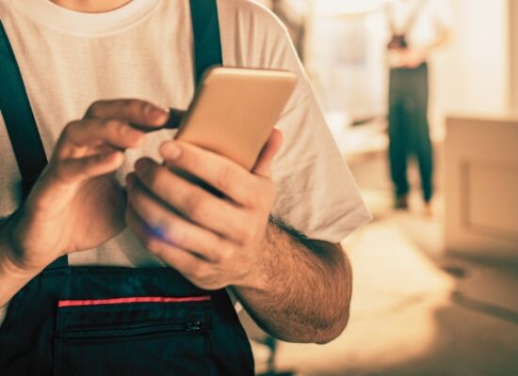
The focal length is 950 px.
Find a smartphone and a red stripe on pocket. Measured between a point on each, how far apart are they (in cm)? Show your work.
Smartphone: pixel (236, 111), depth: about 84.2 cm
Red stripe on pocket: pixel (131, 301), depth: about 104.6 cm
Difference across the image: about 22.7 cm
Depth difference = 104.6 - 84.2 = 20.4 cm
Distance = sqrt(difference across the image^2 + depth difference^2) = sqrt(22.7^2 + 20.4^2) = 30.5 cm
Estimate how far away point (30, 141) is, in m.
1.027
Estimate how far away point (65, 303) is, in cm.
102.5
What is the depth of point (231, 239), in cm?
86.3
